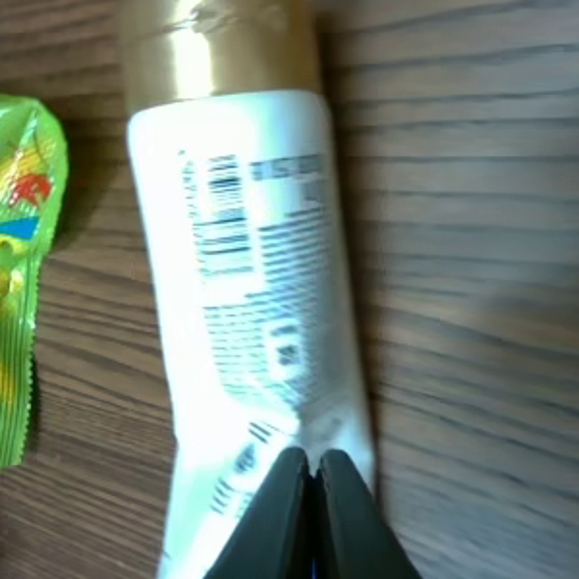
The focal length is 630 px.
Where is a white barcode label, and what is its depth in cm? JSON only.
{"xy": [224, 244], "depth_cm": 13.9}
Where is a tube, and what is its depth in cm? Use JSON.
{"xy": [228, 124], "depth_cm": 13.4}
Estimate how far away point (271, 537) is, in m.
0.07
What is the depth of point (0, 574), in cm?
25.6
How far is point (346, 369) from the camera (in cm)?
15.9
